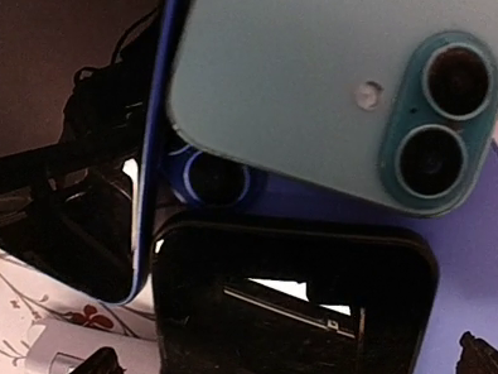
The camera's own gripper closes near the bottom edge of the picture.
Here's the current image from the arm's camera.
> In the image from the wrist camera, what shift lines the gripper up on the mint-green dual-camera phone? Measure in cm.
1.4 right / 7.9 up
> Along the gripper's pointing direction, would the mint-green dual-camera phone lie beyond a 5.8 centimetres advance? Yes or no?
no
